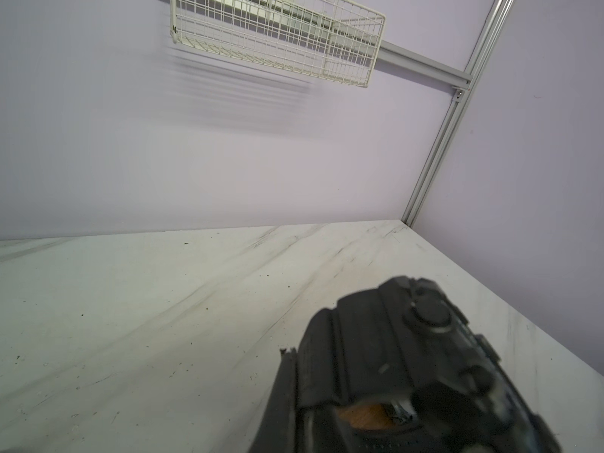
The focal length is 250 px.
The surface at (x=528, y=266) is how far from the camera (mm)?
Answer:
583
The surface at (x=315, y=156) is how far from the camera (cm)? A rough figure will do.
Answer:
60
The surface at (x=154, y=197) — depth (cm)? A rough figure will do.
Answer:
49
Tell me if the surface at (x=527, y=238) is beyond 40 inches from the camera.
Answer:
no
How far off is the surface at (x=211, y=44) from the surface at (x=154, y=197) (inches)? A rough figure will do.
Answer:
11
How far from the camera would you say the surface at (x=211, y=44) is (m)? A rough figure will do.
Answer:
0.40
